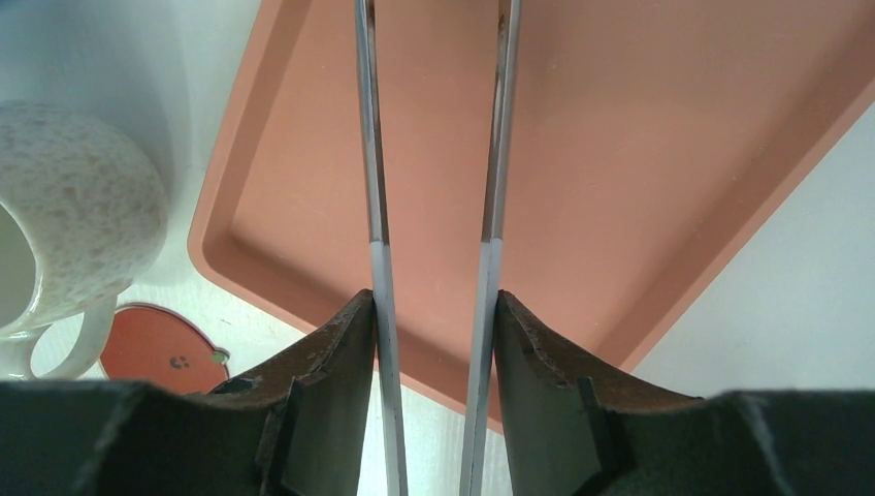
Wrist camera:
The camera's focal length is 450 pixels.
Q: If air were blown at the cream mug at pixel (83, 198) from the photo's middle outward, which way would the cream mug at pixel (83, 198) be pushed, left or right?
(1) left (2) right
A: (1) left
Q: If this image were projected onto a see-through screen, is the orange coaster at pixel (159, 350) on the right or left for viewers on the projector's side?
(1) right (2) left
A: (2) left
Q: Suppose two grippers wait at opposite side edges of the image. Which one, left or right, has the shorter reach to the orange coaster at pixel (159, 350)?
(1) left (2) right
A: (1) left
